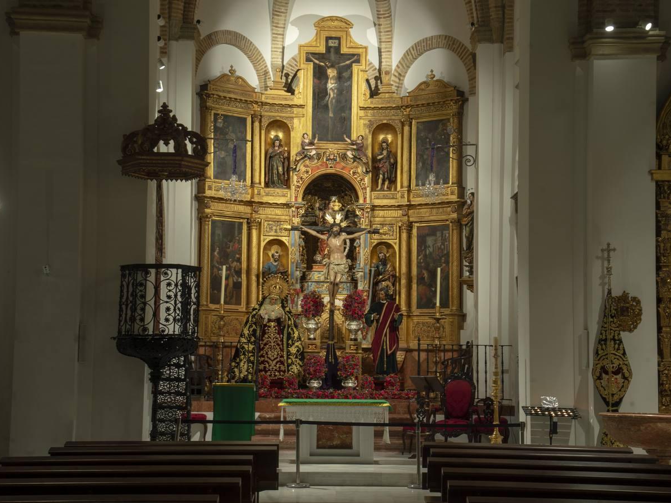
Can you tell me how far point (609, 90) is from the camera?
1073 centimetres

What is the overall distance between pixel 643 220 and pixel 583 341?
1.51 metres

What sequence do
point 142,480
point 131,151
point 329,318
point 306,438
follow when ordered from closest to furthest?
point 142,480, point 131,151, point 306,438, point 329,318

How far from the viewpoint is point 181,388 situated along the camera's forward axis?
39.0ft

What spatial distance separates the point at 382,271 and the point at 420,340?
7.43ft

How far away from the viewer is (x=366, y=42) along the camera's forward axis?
21655 millimetres

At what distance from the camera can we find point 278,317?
692 inches

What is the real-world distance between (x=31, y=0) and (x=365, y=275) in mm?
11508

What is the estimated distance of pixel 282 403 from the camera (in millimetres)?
12704

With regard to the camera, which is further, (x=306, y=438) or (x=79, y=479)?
(x=306, y=438)

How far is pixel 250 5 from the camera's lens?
21080 mm

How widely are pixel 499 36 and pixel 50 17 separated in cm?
941

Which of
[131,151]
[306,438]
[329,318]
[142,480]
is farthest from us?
[329,318]

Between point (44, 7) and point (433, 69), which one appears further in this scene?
point (433, 69)

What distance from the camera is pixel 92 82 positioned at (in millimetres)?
10448

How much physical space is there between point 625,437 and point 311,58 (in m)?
14.8

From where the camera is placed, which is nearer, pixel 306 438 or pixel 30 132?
pixel 30 132

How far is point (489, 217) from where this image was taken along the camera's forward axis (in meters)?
17.1

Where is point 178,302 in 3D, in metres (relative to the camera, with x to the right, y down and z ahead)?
(-1.62, 0.52, 9.78)

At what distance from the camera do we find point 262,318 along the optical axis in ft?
57.5

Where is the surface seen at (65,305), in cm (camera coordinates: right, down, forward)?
(-286, 58, 1004)

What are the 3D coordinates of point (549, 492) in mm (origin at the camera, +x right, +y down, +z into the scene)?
(1178, 1326, 5217)

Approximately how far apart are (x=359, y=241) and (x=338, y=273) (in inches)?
46.7
